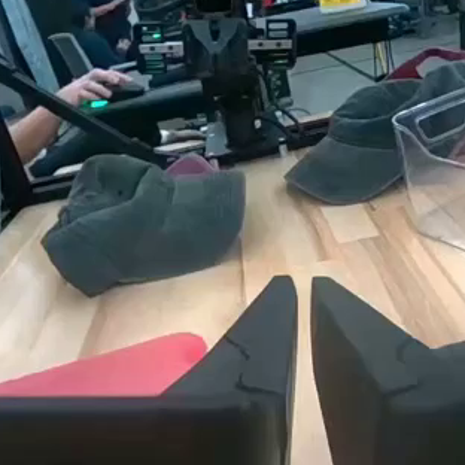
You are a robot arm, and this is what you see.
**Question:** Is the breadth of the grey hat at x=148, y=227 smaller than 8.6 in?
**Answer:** Yes

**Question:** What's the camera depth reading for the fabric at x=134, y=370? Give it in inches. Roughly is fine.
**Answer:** 10 in

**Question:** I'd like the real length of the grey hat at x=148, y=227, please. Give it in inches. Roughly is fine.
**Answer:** 7 in

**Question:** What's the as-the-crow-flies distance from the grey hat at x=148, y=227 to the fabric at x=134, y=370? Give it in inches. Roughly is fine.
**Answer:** 9 in

